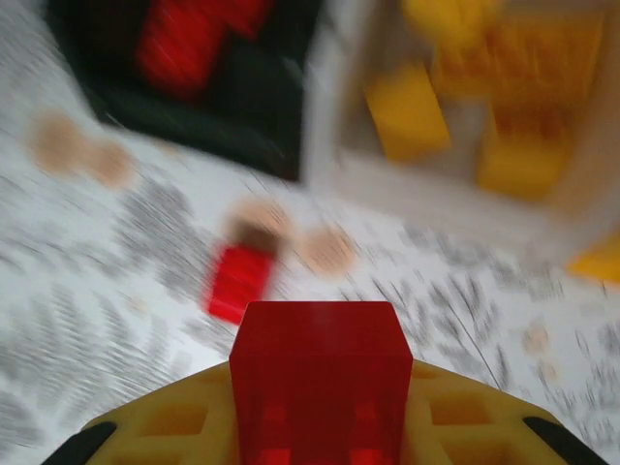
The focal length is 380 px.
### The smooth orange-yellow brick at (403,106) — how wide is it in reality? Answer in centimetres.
Roughly 3.1 centimetres

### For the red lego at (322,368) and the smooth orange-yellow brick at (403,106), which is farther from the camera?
The smooth orange-yellow brick

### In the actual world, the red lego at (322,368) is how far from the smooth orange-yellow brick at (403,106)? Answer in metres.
Roughly 0.155 metres

